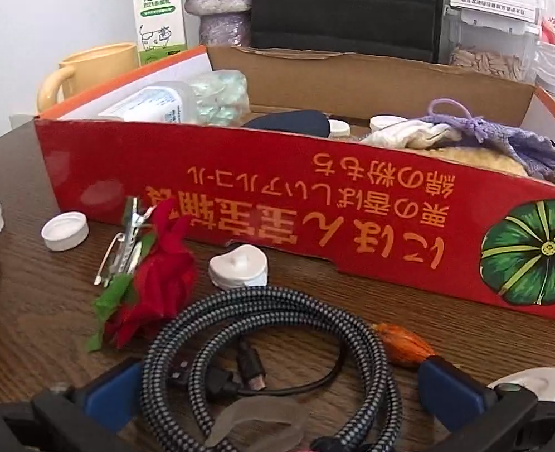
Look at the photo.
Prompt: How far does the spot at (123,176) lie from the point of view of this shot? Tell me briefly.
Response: Measured from the camera, the spot at (123,176) is 0.218 m away.

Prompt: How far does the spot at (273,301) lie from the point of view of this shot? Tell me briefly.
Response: Measured from the camera, the spot at (273,301) is 0.160 m away.

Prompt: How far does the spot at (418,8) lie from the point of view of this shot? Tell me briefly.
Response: Measured from the camera, the spot at (418,8) is 0.441 m away.

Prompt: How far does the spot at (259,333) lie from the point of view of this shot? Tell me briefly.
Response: Measured from the camera, the spot at (259,333) is 0.172 m away.

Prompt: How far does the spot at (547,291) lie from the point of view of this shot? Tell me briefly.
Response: Measured from the camera, the spot at (547,291) is 0.165 m away.

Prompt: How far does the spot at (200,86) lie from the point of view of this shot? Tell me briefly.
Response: Measured from the camera, the spot at (200,86) is 0.318 m away.

